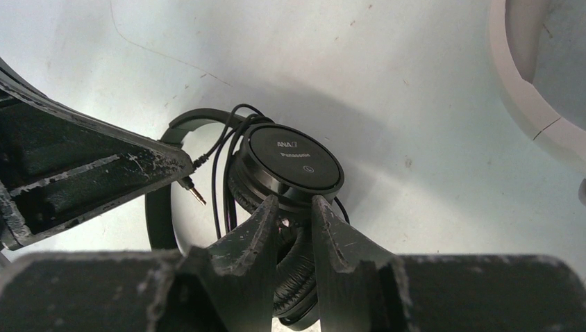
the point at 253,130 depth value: 18.4 cm
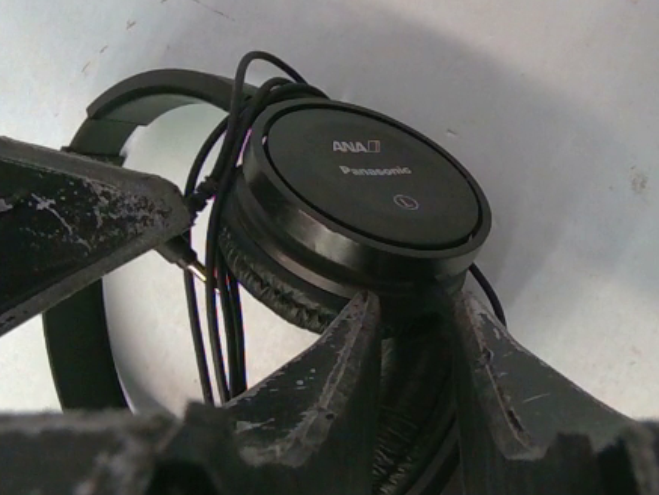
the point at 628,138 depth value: 17.5 cm
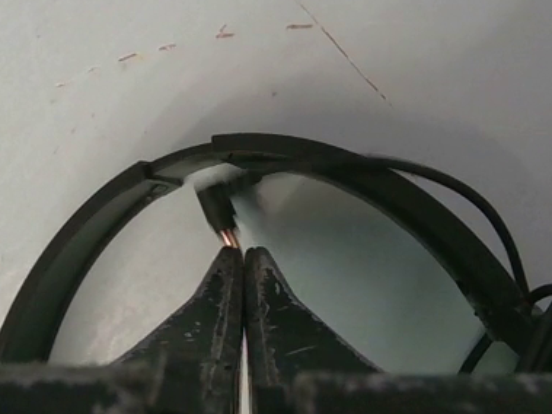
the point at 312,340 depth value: 9.0 cm
